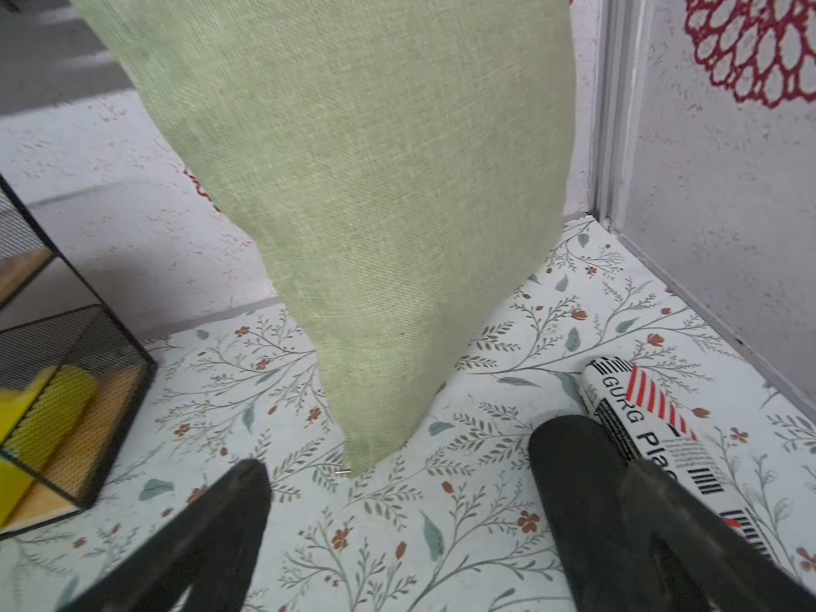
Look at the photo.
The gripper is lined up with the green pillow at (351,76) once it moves two inches to the left and three inches up.
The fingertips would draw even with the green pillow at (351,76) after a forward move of six inches.
